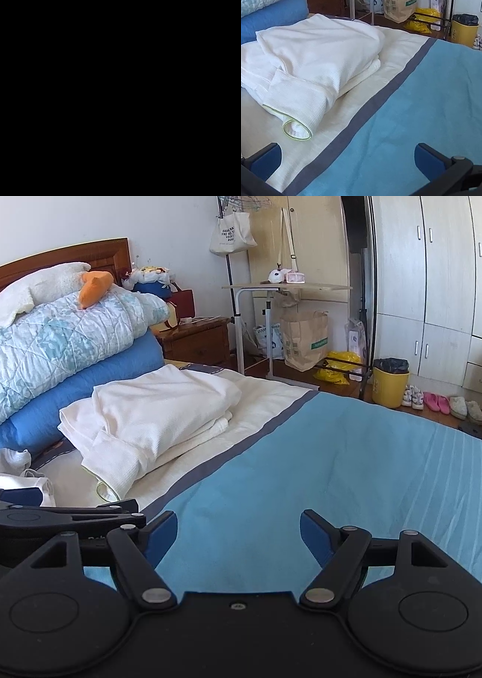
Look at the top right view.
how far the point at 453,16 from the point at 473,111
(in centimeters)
124.5 centimeters
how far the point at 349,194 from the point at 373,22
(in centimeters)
159.8 centimeters
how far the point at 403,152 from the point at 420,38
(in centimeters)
46.5 centimeters
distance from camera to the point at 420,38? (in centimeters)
67.5 centimeters
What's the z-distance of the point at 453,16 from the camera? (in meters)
1.377 meters
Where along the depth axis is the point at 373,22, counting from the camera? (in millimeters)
1677 millimeters
